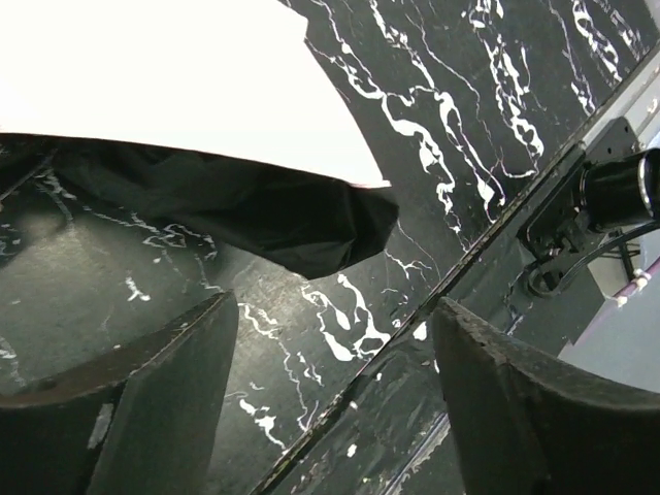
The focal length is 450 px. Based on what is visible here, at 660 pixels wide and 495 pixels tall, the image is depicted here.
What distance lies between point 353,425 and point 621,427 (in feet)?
0.862

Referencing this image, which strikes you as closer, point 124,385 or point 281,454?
point 124,385

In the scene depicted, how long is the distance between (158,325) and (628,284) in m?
0.430

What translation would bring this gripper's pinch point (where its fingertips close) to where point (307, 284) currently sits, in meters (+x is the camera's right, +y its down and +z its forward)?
(-0.015, 0.004, 0.137)

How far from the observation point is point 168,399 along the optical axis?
0.310 ft

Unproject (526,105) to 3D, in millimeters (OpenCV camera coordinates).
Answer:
(174, -126, 391)

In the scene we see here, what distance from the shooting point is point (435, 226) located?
33.5 centimetres

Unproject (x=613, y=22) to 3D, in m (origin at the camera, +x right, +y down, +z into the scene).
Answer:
(0.299, -0.238, 0.461)

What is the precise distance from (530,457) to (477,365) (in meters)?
0.030

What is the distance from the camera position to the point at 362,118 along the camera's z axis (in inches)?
12.40

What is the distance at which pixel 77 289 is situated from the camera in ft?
0.758

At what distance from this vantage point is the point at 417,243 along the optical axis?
32.6 centimetres

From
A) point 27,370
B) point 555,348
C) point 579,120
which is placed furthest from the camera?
point 579,120

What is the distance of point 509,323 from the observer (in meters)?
0.360

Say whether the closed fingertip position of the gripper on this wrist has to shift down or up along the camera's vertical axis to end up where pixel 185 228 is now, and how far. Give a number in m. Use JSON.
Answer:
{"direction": "up", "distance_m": 0.030}

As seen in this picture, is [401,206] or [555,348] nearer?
[401,206]

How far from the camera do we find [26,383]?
21.8 centimetres

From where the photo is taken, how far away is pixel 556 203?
387mm

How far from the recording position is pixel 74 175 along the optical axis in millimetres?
197

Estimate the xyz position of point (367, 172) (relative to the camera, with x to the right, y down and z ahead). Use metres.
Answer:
(0.012, -0.023, 0.140)

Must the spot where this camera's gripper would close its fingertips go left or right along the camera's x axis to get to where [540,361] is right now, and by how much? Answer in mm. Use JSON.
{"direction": "right", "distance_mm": 43}

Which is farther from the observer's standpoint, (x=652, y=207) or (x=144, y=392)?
(x=652, y=207)

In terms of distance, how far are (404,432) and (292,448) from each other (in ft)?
0.275

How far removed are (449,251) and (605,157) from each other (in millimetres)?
219

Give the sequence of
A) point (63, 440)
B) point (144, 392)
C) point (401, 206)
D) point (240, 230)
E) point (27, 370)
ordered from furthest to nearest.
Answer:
1. point (401, 206)
2. point (27, 370)
3. point (240, 230)
4. point (144, 392)
5. point (63, 440)

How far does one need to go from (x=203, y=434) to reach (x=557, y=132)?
40.8cm

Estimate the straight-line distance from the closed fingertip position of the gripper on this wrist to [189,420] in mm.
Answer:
59
